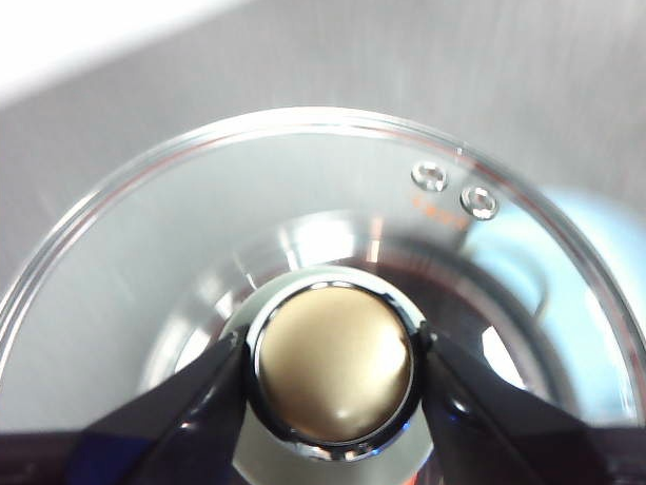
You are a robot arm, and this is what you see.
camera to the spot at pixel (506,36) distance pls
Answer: I'd say 66.2 centimetres.
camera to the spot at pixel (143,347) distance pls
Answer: I'd say 43.5 centimetres.
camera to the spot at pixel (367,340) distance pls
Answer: I'd say 10.7 centimetres.
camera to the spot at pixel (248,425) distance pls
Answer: I'd say 11.7 centimetres.
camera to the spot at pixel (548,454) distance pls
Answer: I'd say 6.4 centimetres.
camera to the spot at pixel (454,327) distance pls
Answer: I'd say 19.4 centimetres.
